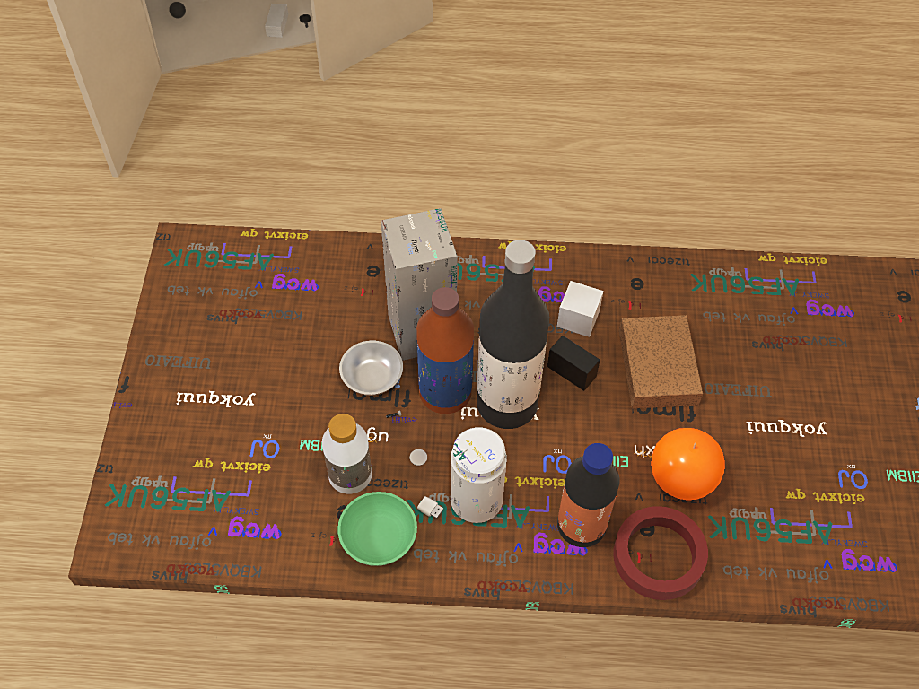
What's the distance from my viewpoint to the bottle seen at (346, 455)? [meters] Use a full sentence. The range from the camera to the bottle seen at (346, 455) is 1.24m.
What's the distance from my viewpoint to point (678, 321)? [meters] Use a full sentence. The camera sees point (678, 321) at a depth of 1.42m.
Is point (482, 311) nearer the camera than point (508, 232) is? Yes
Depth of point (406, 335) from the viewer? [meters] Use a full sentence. Point (406, 335) lies at roughly 1.37m from the camera.
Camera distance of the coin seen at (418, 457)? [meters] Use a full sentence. The estimated depth of the coin seen at (418, 457) from the camera is 1.34m.
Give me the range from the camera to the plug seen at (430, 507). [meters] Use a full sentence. The camera is separated from the plug seen at (430, 507) by 1.30m.
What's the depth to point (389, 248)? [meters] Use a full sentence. The estimated depth of point (389, 248) from the camera is 1.27m.
